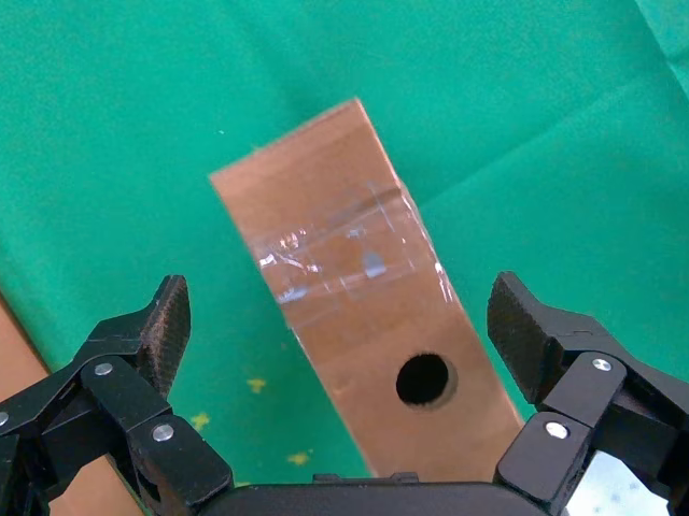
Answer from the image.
(1) Where along the depth axis is point (281, 86), counting from the camera?
Solution: approx. 348 millimeters
(2) Is point (140, 43) farther from the camera than point (585, 229), or is it the other way around?
Solution: point (585, 229)
(3) How much distance separates the camera from point (633, 310)?
Solution: approx. 411 millimeters
(4) How far is point (682, 180) from me, looking through this camera?
Solution: approx. 398 millimeters
(5) How far off is point (682, 180) from point (281, 86)?
Solution: approx. 329 millimeters
